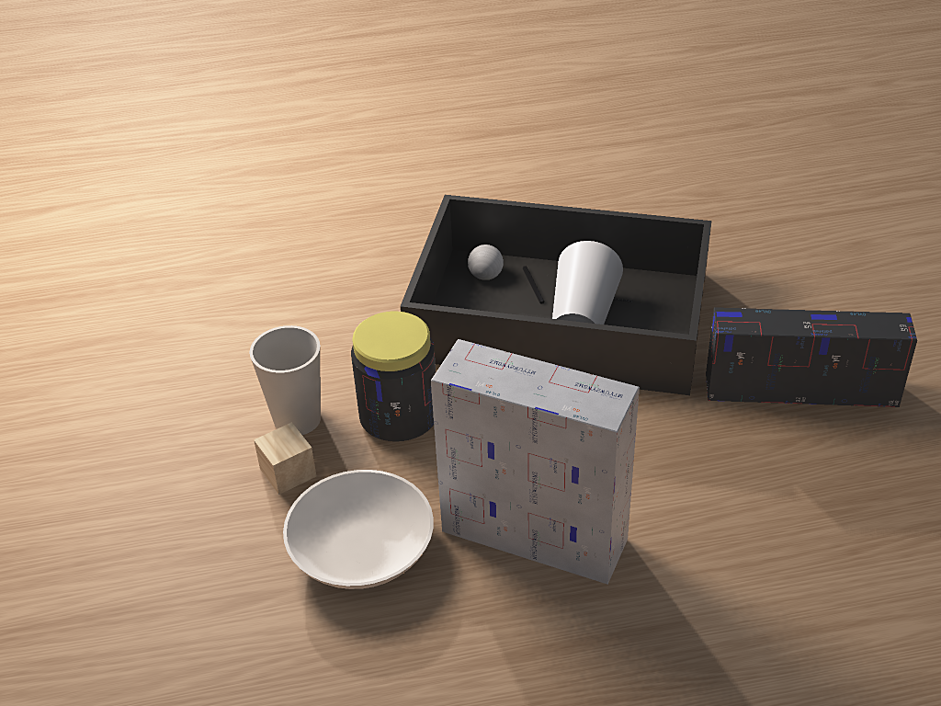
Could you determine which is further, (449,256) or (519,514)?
(449,256)

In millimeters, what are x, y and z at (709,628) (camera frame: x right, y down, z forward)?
(204, 235, 1081)

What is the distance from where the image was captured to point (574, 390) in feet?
3.363

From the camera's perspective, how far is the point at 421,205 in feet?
5.095

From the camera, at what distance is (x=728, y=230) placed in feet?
4.904

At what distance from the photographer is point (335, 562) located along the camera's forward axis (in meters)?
1.142

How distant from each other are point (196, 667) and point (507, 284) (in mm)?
567

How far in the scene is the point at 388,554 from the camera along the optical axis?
3.762 feet

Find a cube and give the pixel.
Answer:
(285, 458)

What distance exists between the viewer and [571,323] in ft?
4.155

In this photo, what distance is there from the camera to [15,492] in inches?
48.19

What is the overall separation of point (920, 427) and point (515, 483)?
44.0 centimetres

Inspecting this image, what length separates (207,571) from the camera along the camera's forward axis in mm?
1145

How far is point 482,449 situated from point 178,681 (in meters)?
0.319

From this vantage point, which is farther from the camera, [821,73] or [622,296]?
[821,73]

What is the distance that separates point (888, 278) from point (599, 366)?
372mm

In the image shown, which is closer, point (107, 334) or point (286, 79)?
point (107, 334)

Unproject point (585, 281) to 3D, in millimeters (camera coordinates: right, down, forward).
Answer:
(121, -74, 1325)
